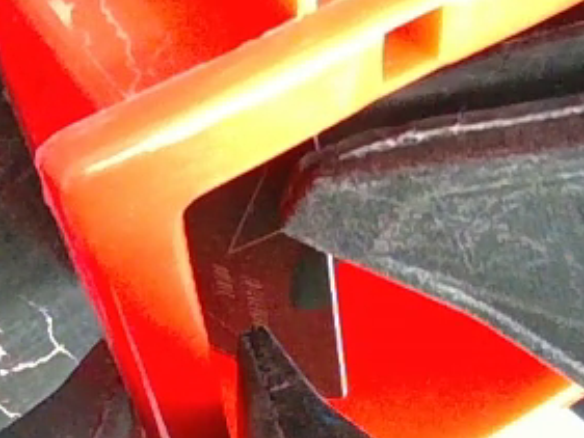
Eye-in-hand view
From where the picture was taken, the spot at pixel (476, 92) is about 0.114 m away.
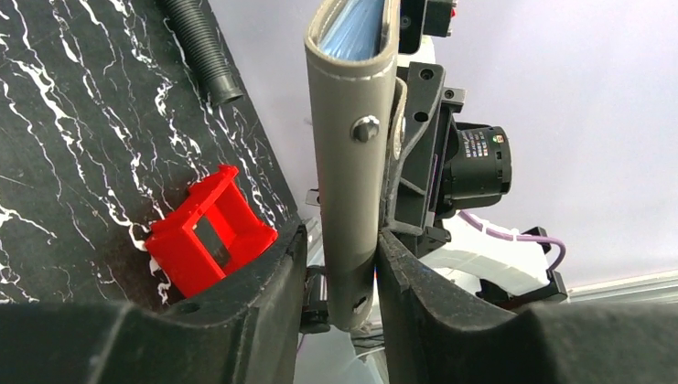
From where the picture was taken, the spot at pixel (413, 306) is about 0.078 m away.
